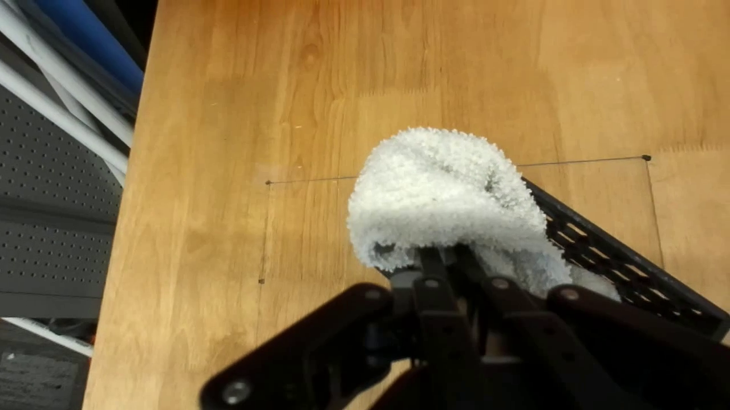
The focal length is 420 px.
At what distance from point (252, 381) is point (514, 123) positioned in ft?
1.030

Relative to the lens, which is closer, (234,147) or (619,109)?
(619,109)

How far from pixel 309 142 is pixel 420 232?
24.4 cm

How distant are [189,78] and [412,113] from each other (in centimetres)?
22.9

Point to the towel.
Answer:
[444, 188]

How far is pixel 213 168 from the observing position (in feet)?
1.266

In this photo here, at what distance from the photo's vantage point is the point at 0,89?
31.65 inches

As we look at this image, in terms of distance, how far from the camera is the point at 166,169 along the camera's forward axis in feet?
1.297

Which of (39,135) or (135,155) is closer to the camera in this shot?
(135,155)

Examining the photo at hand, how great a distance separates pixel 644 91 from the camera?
0.332m

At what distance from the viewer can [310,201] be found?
1.180 ft

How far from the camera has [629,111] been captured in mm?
330

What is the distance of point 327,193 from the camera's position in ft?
1.177

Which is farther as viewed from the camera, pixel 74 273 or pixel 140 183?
pixel 74 273

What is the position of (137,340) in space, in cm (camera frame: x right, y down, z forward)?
(-19.5, 11.3, 35.7)

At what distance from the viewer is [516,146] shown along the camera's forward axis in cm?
33.9

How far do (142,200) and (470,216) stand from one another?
0.345 meters

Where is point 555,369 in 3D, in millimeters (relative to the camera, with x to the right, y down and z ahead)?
(38, 32, 84)
